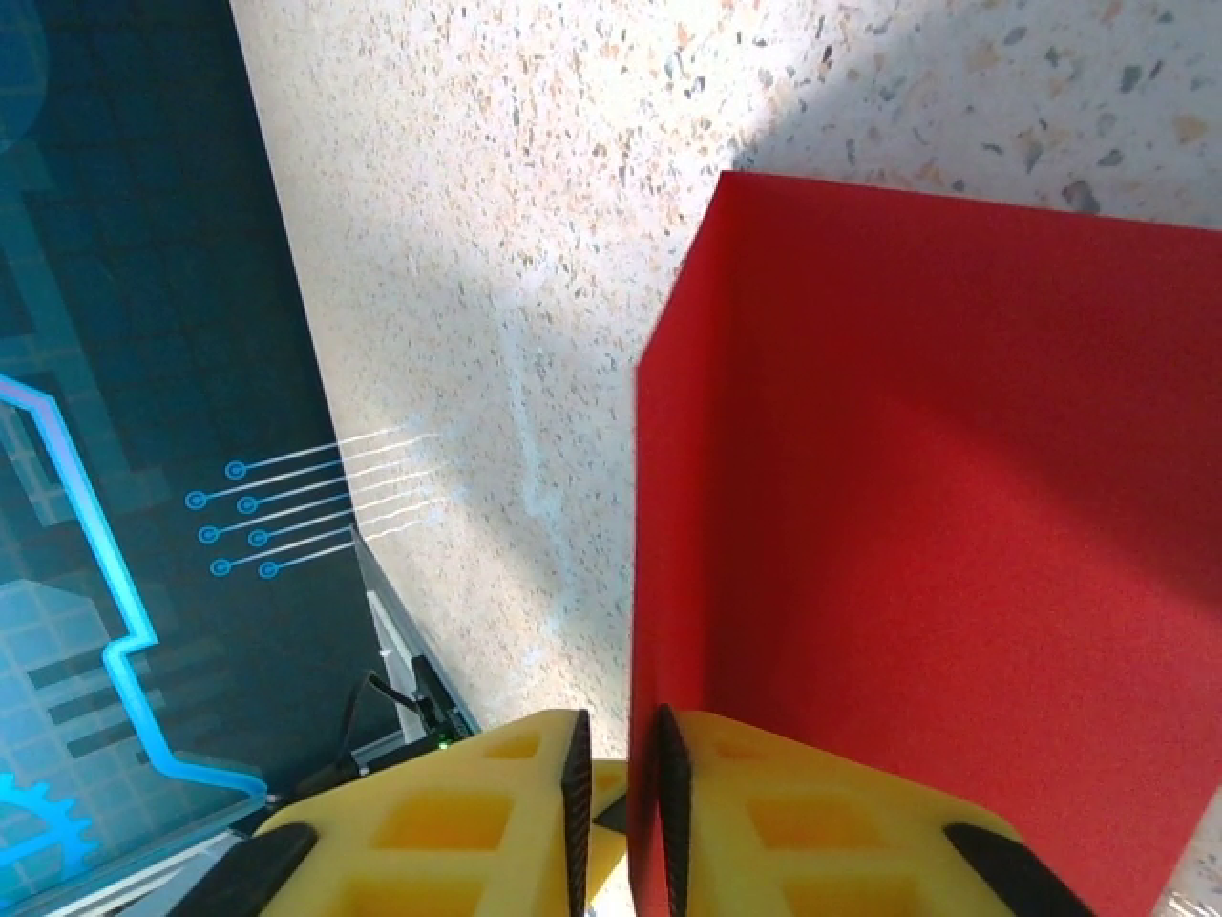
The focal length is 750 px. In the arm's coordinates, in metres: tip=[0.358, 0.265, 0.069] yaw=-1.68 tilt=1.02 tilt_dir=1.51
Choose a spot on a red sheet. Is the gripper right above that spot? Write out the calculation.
Red sheet: at (930, 421)
Where the gripper would land: (923, 591)
Error right in the image ≈ -0.005 m
Error up in the image ≈ 0.028 m
Image right, in the arm's axes = (cos(yaw), sin(yaw)) = (cos(-1.68), sin(-1.68)) = (-0.109, -0.994)
Image up, in the arm's axes = (-sin(yaw), cos(yaw)) = (0.994, -0.109)
Move = error right · image right + error up · image up = -0.005 · (-0.109, -0.994) + 0.028 · (0.994, -0.109) = (0.028, 0.002) m
New position = tip + move = (0.358, 0.265) + (0.028, 0.002) = (0.386, 0.267) m
Distance to move = √(0.028² + 0.002²) = 0.028 m
Lined up (within 0.02 m)? 0.028 ≥ 0.02, so no
